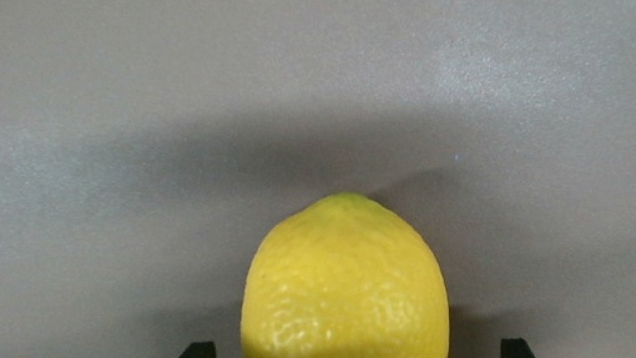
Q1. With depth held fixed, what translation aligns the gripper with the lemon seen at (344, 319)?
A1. 0.2 cm left, 2.6 cm up

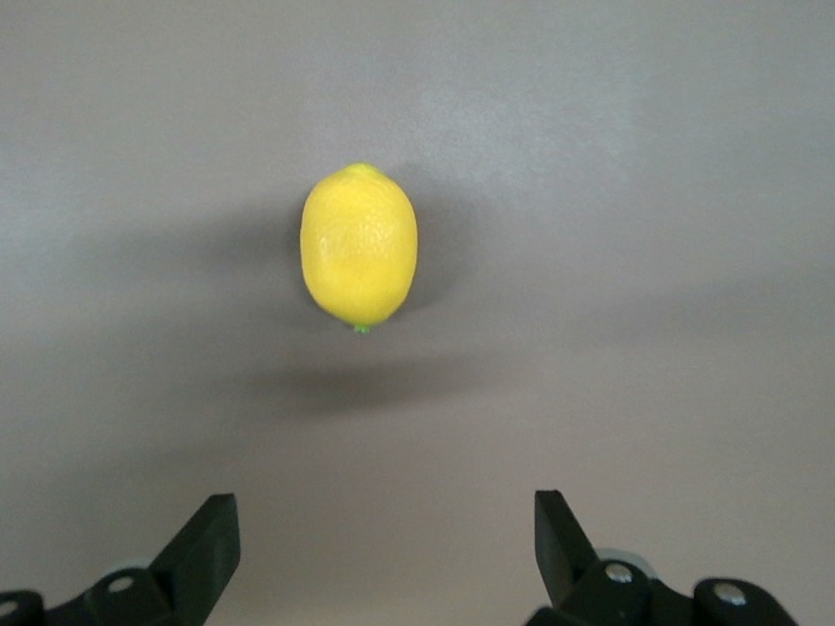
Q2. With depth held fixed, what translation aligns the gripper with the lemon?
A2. 1.9 cm left, 8.4 cm up

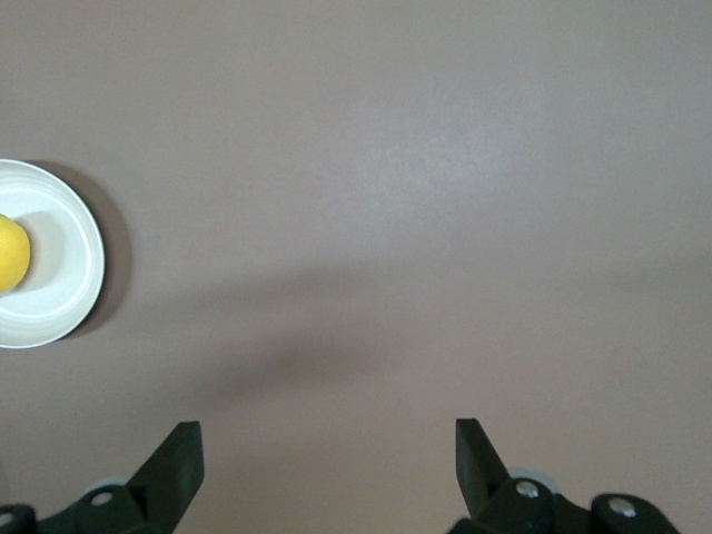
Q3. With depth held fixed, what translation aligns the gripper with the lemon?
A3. 34.1 cm left, 4.3 cm up

